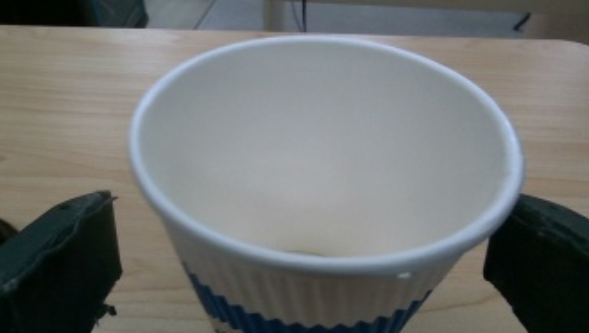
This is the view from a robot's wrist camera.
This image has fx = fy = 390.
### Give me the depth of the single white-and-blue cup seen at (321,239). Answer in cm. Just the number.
15.3

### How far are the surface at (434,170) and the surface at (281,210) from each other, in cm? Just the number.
5.7

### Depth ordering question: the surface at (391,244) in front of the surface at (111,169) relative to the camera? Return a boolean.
true

